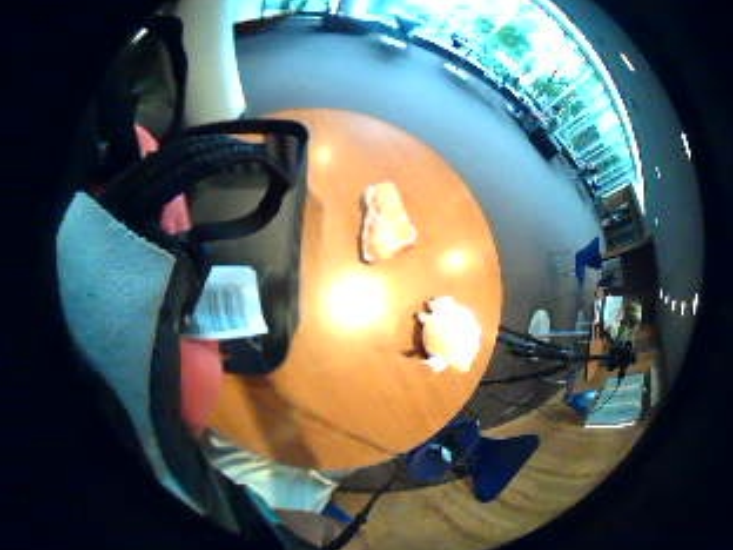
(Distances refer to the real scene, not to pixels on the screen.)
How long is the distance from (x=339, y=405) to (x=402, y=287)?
0.262m

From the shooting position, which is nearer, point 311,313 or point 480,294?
point 311,313

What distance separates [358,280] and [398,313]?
101 mm

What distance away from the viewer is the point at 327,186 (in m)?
0.349

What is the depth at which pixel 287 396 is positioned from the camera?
0.274 meters

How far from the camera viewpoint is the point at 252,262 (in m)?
0.291

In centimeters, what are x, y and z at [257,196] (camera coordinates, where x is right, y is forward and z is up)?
(-22.4, 30.6, 15.8)

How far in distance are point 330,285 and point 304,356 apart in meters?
0.137

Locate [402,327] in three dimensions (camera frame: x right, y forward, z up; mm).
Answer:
(71, 337, -105)

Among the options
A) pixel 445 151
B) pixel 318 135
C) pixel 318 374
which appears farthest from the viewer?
pixel 445 151

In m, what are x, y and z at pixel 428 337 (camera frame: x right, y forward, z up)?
(0.109, 0.294, -0.111)

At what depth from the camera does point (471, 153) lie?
1.093 meters

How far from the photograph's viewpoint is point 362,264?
13.35 inches

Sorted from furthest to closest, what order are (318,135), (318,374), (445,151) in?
(445,151) > (318,135) > (318,374)

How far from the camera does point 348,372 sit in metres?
0.305

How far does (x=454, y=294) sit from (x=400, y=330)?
0.487 feet

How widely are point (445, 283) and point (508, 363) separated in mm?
1519

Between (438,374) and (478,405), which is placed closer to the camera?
(438,374)

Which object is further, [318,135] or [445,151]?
[445,151]

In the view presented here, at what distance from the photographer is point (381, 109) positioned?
0.804m

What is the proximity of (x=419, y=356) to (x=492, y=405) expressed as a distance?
5.251 feet

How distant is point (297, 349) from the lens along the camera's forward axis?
294 mm

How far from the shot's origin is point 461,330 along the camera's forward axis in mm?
275
